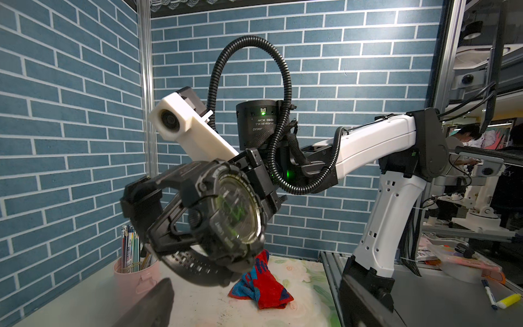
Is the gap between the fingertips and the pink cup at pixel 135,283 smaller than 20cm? Nope
